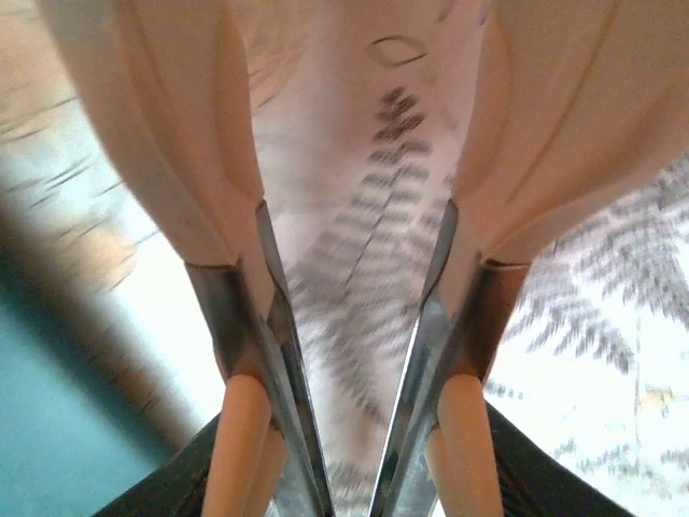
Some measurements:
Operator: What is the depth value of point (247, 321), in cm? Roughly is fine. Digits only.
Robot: 7
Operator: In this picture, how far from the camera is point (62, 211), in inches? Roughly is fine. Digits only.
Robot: 3
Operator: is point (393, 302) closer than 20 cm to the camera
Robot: Yes
